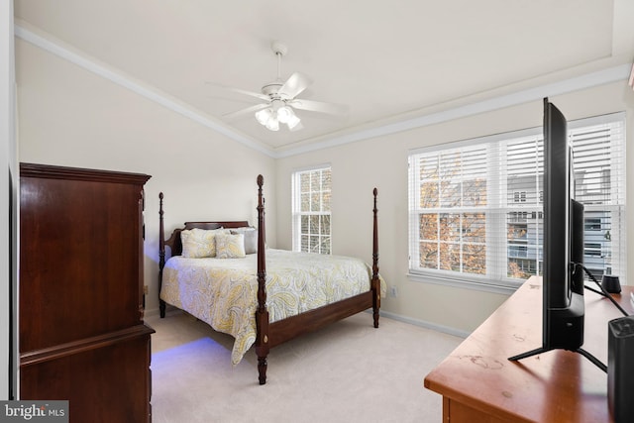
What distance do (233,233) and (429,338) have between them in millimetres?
2661

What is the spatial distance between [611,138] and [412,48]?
1.68 meters

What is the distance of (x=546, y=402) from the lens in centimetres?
68

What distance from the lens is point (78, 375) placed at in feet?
4.01

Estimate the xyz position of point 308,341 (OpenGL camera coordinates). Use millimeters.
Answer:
(-84, -1290, -3070)

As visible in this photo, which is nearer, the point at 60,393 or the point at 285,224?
the point at 60,393

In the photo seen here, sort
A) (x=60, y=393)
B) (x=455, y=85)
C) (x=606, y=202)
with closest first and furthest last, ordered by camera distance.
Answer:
(x=60, y=393) < (x=606, y=202) < (x=455, y=85)

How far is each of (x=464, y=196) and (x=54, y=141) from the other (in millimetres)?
4291

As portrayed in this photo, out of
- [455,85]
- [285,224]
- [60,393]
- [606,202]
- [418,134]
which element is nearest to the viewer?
[60,393]

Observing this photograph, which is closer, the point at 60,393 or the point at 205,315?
the point at 60,393

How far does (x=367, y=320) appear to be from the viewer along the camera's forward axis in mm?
3660

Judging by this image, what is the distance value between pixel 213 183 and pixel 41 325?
11.4 ft

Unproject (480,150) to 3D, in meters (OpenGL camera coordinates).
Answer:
(1.61, 0.60, -3.04)

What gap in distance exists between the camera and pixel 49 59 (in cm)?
321

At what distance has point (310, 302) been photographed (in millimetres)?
2742

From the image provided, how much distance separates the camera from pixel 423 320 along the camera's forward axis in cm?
340

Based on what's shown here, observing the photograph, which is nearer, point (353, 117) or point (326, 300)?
point (326, 300)

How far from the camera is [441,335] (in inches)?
125

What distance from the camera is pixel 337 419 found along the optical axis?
6.23 ft

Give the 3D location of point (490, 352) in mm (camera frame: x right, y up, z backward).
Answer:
(527, -427, -937)

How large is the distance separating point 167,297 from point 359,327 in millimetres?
2248

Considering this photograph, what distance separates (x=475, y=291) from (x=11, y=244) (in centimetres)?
333

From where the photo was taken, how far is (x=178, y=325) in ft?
11.8
